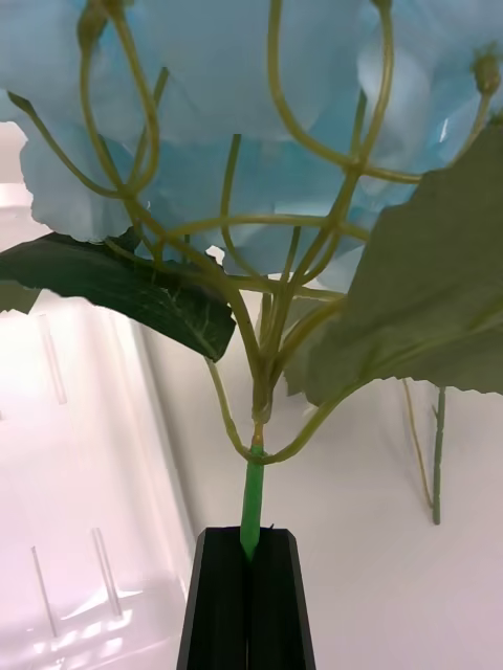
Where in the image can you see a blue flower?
(241, 126)

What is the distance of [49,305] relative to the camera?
0.33 metres

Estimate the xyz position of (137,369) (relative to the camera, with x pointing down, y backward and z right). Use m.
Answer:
(0.028, -0.343, -0.093)

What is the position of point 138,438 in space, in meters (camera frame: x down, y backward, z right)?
(0.085, -0.338, -0.091)

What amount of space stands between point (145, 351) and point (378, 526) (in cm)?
26.5

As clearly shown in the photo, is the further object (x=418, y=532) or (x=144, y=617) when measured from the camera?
(x=418, y=532)

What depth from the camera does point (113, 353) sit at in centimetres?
33.9

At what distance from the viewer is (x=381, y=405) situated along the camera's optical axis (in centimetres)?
38.1

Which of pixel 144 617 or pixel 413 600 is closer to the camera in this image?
pixel 144 617

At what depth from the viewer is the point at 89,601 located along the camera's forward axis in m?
0.33

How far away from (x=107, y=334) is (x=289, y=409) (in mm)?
169

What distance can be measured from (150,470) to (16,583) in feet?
0.44

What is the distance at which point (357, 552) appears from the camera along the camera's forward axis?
371mm

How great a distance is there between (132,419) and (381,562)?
0.26 metres

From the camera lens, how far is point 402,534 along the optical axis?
0.38m

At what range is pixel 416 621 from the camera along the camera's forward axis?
1.239 feet

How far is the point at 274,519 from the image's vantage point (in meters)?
0.36

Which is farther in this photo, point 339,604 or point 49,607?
point 339,604
